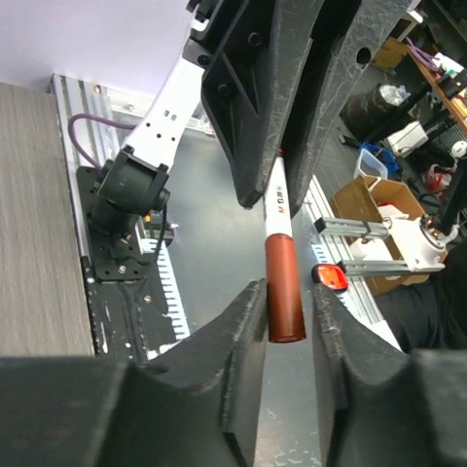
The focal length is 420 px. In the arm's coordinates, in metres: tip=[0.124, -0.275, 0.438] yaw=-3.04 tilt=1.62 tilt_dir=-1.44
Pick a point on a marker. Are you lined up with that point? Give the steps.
Marker: at (287, 330)
Where the gripper would land if it went straight down: (287, 286)
Gap right in the picture ≈ -0.002 m
Gap up in the picture ≈ -0.021 m
Picture right, in the arm's axes = (cos(yaw), sin(yaw)) = (cos(-3.04), sin(-3.04)) = (-0.995, -0.101)
Picture up, in the arm's axes = (-sin(yaw), cos(yaw)) = (0.101, -0.995)
Move = gap right × picture right + gap up × picture up = -0.002 × (-0.995, -0.101) + (-0.021) × (0.101, -0.995) = (0.000, 0.021) m
Target = tip + move = (0.124, -0.275) + (0.000, 0.021) = (0.124, -0.254) m
Length of the move = √(0.000² + 0.021²) = 0.021 m
Lined up (within 0.02 m)? 0.021 ≥ 0.02, so no
